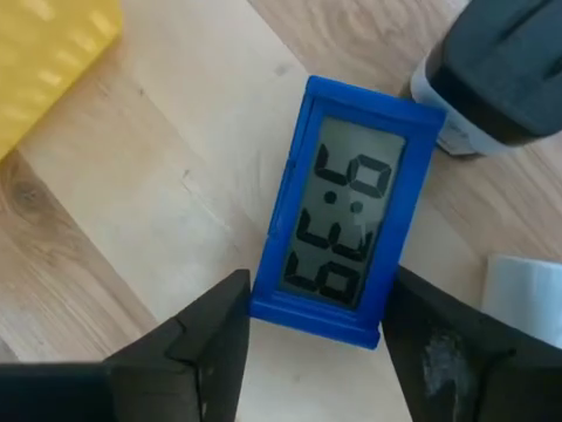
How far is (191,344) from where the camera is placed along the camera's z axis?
63 millimetres

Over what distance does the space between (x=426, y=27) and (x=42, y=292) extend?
0.150 m

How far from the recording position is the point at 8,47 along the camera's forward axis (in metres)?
0.085

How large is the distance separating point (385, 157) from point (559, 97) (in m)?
0.037

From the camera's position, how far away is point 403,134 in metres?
0.093

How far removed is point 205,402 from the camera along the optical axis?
2.48 inches

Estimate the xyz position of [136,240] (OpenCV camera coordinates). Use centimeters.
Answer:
(-4.7, 1.0, 12.2)

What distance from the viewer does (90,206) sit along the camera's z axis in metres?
0.123

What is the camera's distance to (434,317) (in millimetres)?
73

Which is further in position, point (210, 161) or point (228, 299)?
point (210, 161)

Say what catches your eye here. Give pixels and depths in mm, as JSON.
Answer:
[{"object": "blue clock", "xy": [349, 211], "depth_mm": 97}, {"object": "table", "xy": [141, 223], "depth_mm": 122}]

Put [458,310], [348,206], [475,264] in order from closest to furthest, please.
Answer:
[458,310], [348,206], [475,264]

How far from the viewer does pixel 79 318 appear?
4.83 inches

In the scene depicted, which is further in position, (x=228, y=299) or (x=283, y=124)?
(x=283, y=124)

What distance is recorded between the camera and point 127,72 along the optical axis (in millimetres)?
123

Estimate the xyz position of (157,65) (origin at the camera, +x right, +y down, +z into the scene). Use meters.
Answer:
(-0.040, -0.047, 0.123)

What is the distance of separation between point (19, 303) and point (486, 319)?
13.6 centimetres

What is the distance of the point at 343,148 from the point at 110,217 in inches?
3.07
